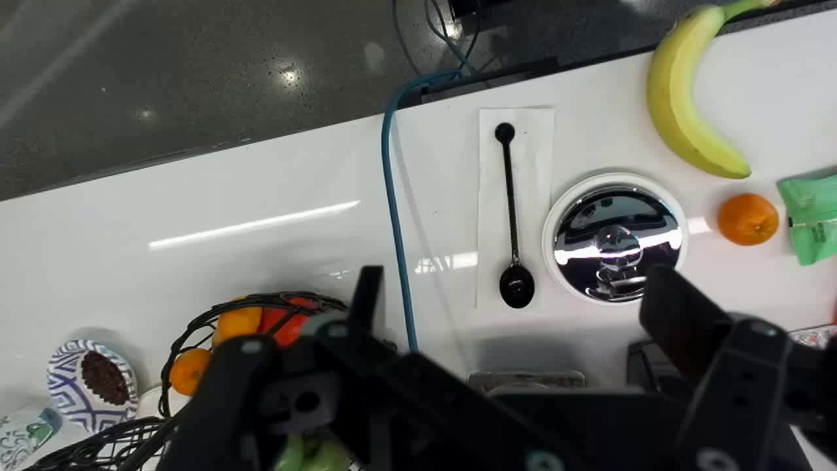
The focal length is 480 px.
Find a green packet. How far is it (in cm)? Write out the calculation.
Pixel: (814, 219)
Opposite edges: (806, 177), (815, 263)
Size in the image = sqrt((815 - 806)^2 + (263 - 177)^2) = 86 px
Physical size: about 8.7 cm
Depth = focal length * physical size / size in the image = 480 * 8.7 / 86 = 48.6 cm
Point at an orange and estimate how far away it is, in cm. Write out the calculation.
Pixel: (749, 220)
Opposite edges: (745, 194), (749, 246)
Size in the image = sqrt((749 - 745)^2 + (246 - 194)^2) = 52 px
Physical size: about 5.2 cm
Depth = focal length * physical size / size in the image = 480 * 5.2 / 52 = 48.0 cm
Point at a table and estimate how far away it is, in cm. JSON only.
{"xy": [301, 160], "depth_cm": 57.9}
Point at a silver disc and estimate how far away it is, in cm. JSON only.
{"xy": [616, 238], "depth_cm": 50.5}
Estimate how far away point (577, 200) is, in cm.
50.9
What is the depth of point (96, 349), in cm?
67.2
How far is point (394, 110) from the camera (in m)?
0.544
